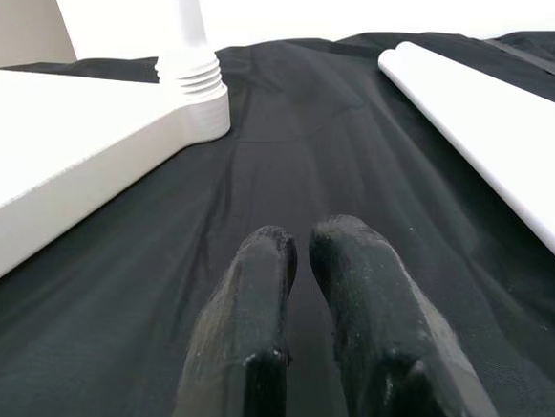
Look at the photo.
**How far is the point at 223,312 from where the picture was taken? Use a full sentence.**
The camera is separated from the point at 223,312 by 6.6 cm.

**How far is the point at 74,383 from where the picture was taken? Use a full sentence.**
The camera is separated from the point at 74,383 by 12.9 cm.

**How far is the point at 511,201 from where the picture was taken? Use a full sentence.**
The camera is separated from the point at 511,201 by 15.9 cm.

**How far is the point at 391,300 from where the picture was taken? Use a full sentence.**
The camera is separated from the point at 391,300 by 6.3 cm.

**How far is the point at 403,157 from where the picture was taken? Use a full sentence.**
The camera is separated from the point at 403,157 by 22.8 cm.

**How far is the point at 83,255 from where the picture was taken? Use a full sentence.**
The camera is separated from the point at 83,255 by 18.9 cm.

